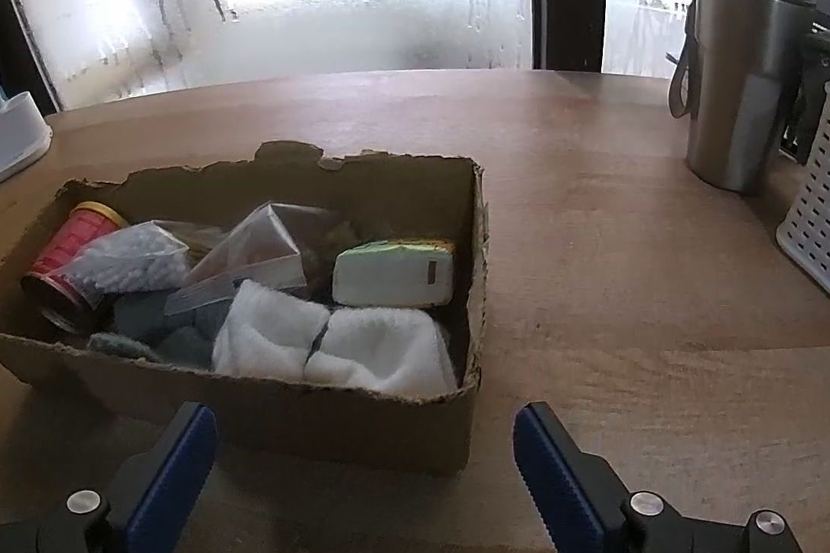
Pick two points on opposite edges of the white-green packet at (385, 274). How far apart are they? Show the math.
Actual size: about 4.7 cm
Endpoints: (332, 274), (454, 274)
Size in pixels = 454 - 332 = 122 px
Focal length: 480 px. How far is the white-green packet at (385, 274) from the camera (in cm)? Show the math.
Distance = focal length * actual size / size in pixels = 480 * 4.7 / 122 = 18.5 cm
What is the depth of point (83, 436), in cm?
20.9
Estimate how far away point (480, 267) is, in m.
0.160
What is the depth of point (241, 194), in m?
0.243
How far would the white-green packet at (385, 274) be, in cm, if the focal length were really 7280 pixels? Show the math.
Distance = focal length * actual size / size in pixels = 7280 * 4.7 / 122 = 280.5 cm
